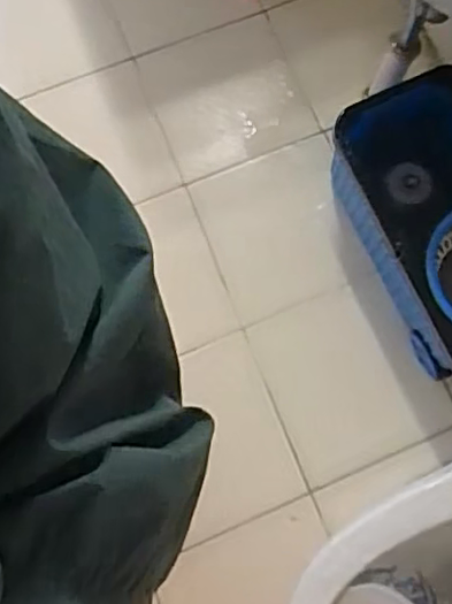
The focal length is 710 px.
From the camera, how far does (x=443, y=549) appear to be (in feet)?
3.727

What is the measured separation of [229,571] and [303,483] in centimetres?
18.4

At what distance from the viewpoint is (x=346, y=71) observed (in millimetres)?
1376

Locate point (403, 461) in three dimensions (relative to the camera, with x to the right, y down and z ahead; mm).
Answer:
(303, 263, 1279)

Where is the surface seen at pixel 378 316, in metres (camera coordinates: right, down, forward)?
(0.275, 0.021, 1.297)

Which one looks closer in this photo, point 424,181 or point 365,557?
point 365,557

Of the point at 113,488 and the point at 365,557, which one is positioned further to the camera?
the point at 365,557

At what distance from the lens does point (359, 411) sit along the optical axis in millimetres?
1304

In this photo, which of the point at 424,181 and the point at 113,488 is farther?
the point at 424,181

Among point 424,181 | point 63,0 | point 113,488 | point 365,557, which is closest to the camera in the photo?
point 113,488

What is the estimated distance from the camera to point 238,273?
1349mm

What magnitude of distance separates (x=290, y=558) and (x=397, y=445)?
0.841 ft

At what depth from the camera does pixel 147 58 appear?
1.423m

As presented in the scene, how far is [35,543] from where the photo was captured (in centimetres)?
25.6

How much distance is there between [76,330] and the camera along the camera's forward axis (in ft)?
0.844

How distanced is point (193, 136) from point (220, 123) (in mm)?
59

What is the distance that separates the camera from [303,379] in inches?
52.05

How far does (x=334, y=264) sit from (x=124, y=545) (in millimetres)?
1088

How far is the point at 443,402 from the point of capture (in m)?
1.301

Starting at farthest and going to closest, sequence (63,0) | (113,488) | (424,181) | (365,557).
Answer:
(63,0), (424,181), (365,557), (113,488)

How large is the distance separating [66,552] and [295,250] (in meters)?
1.117

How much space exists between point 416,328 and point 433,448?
203 millimetres

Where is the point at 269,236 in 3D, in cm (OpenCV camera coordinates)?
(8.4, -13.0, 135.7)
